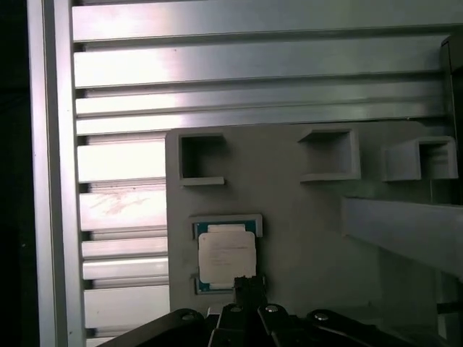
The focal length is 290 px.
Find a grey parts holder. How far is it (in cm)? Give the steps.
Location: (414, 153)
Edge pixels: (419, 138), (420, 179)
Size in the image = √((420 - 419)² + (179 - 138)²) = 41 px
Physical size ≈ 2.8 cm
Distance = focal length · physical size / size in the image = 290 · 2.8 / 41 = 19.8 cm
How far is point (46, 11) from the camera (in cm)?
24.1
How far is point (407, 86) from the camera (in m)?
0.245
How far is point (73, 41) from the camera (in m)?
0.241
